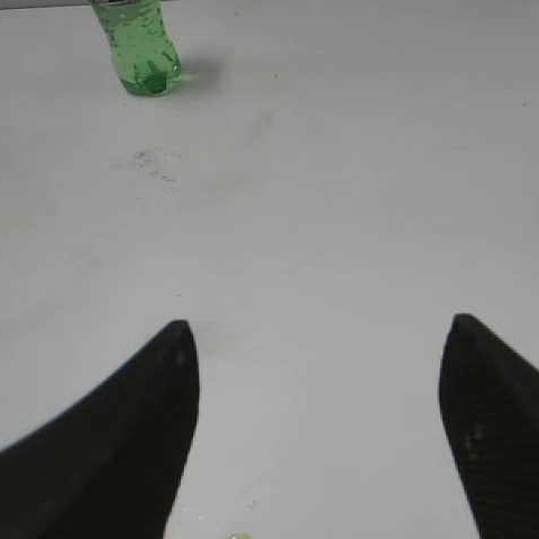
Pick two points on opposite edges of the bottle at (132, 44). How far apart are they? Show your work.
Real span ~ 5.1 cm
Edges: (111, 51), (166, 34)
Span in pixels = sqrt((166 - 111)**2 + (51 - 34)**2) = 58 px
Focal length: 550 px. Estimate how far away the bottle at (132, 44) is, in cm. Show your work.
Distance from the camera = focal length * real span / span in pixels = 550 * 5.1 / 58 = 48.4 cm
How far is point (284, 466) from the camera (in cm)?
32.4
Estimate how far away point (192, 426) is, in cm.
11.6
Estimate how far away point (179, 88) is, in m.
0.538
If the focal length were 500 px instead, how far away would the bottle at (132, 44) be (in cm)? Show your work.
Distance from the camera = focal length * real span / span in pixels = 500 * 5.1 / 58 = 44.0 cm
